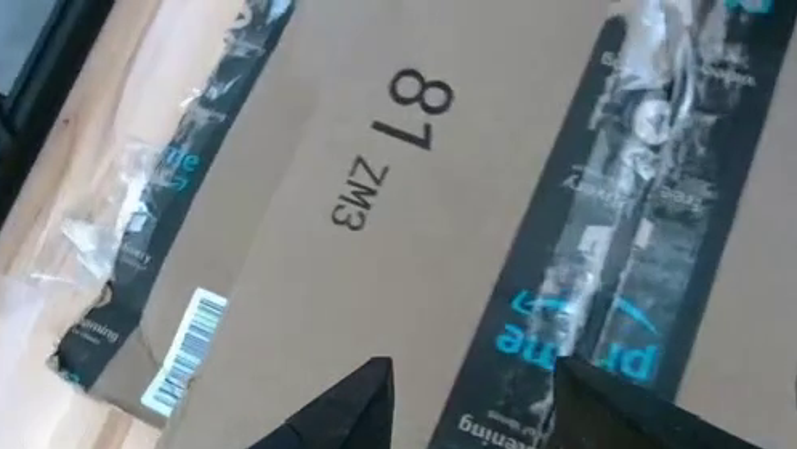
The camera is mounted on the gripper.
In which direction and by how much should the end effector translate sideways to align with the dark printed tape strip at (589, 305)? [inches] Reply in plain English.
Just about 1.8 inches right.
